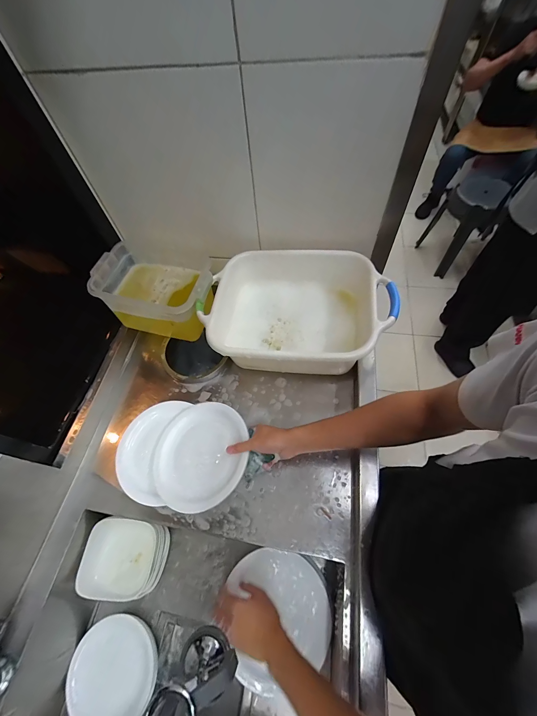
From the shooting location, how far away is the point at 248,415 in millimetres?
695

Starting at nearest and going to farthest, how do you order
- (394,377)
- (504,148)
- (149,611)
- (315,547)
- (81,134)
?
(315,547)
(81,134)
(149,611)
(394,377)
(504,148)

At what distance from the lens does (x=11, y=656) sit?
51.7 cm

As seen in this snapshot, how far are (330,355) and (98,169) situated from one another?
2.245 feet

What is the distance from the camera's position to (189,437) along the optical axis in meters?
0.638

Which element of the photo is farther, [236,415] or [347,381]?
[347,381]

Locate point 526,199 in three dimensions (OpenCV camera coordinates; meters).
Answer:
(0.919, -0.566, 1.011)

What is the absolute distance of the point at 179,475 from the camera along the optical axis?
0.604m

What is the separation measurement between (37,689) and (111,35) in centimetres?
135.1

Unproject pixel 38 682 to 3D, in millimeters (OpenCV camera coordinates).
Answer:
(-457, 646, 564)

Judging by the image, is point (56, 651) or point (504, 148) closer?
point (56, 651)

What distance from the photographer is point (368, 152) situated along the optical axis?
0.478 m

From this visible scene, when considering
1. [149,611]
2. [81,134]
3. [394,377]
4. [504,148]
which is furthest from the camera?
[504,148]

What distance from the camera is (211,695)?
29.8cm

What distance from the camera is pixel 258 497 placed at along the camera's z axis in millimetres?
601

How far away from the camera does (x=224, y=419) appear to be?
63.2 centimetres

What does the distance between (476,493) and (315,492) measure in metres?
0.384

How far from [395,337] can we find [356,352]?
137.4cm

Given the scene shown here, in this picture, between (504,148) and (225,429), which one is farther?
(504,148)

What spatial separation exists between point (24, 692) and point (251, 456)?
62.0 centimetres

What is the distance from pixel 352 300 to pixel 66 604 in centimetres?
100.6

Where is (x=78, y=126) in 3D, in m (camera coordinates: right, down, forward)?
(-0.395, -0.481, 0.589)

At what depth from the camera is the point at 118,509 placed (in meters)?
0.628
